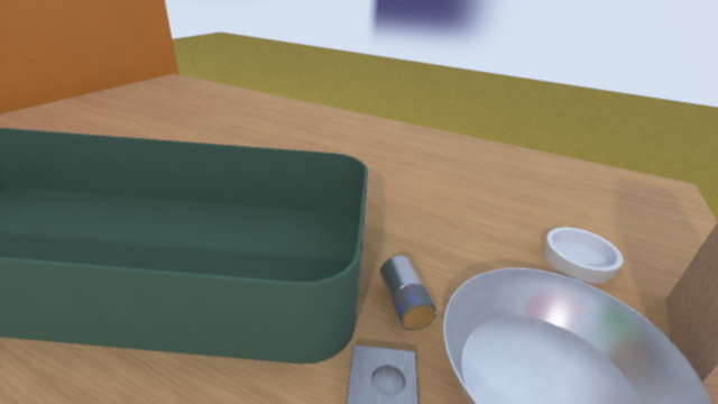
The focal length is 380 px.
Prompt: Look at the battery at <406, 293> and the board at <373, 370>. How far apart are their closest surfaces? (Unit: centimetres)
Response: 2

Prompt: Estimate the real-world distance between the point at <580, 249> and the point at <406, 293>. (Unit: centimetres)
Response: 19

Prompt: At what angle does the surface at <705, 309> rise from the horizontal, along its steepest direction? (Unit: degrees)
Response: 90

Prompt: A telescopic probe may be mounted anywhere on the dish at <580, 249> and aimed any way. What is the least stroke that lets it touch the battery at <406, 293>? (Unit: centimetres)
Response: 13

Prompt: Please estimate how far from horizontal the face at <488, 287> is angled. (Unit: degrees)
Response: 65

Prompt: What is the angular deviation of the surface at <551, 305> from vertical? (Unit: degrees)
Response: 30

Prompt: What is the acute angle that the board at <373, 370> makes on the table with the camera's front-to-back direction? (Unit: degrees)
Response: 3

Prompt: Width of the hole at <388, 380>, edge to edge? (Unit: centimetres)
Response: 2

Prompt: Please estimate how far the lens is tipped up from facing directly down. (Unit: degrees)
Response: 58

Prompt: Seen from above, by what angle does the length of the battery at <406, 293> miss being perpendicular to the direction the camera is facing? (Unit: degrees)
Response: 76

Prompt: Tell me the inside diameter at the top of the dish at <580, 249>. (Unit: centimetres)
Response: 5

